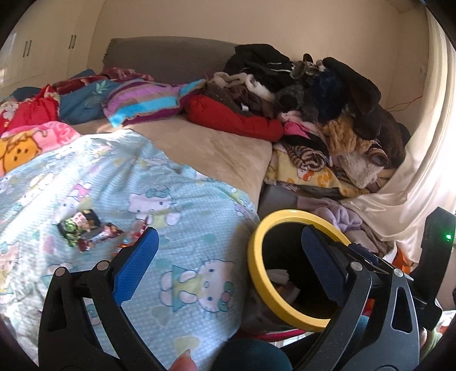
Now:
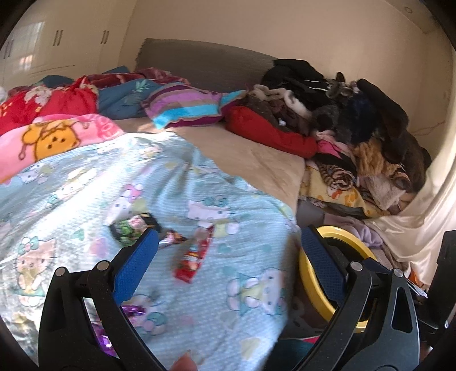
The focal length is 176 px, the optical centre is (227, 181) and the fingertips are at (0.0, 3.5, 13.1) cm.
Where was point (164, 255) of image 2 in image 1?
[101, 249]
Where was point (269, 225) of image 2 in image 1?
[215, 212]
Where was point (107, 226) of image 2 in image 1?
[55, 225]
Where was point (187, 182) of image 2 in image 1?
[132, 176]
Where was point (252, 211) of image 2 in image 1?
[196, 199]
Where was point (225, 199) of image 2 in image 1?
[167, 189]
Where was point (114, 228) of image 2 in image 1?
[61, 226]
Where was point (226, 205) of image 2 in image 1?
[168, 195]
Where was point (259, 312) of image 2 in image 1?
[196, 308]
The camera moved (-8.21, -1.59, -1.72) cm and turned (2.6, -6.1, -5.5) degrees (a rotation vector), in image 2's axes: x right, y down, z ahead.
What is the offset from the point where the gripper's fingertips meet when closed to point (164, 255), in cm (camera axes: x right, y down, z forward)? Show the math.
Match in image 1: (101, 249)
Lens distortion: too large to triangulate
Depth ≈ 23.2 cm
Right of the camera ≈ -9.3 cm
Down from the camera ≈ 10.9 cm
From the fingertips = (right, down, depth) − fingertips = (-9.3, 10.9, 23.2) − (0.0, 3.5, 13.1) = (-9.3, 7.4, 10.1) cm
If I closed now, would that point be between the fingertips? no
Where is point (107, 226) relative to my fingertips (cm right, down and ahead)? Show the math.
Match in image 1: (55, 225)
Lens distortion: too large to triangulate
Depth ≈ 21.7 cm
Right of the camera ≈ -18.5 cm
Down from the camera ≈ 6.9 cm
From the fingertips = (right, down, depth) − fingertips = (-18.5, 6.9, 21.7) − (0.0, 3.5, 13.1) = (-18.5, 3.4, 8.6) cm
If I closed now, would that point be between the fingertips? no
